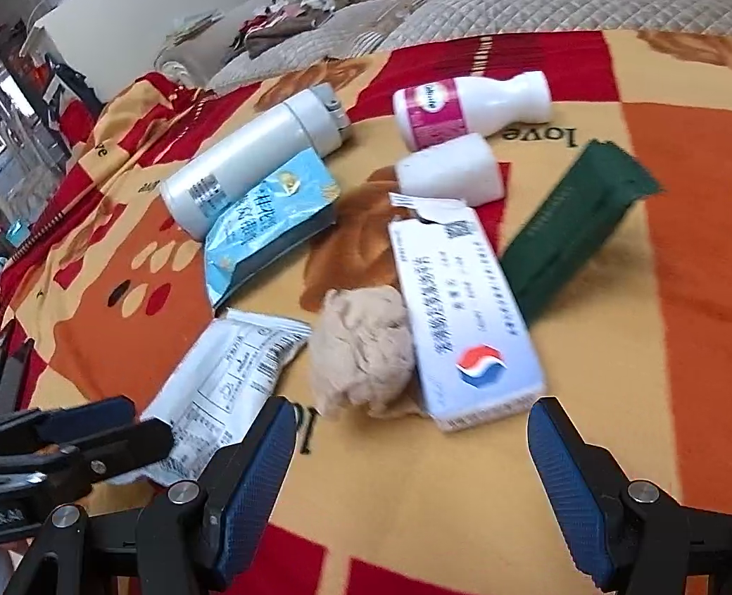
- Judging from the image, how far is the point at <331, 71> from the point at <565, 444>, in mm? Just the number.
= 583
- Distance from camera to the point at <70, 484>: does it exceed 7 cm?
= yes
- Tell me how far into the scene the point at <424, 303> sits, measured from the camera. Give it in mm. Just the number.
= 189
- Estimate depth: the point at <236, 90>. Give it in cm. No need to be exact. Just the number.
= 68
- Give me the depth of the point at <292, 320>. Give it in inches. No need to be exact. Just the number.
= 10
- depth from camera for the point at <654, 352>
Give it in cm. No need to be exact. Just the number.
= 15
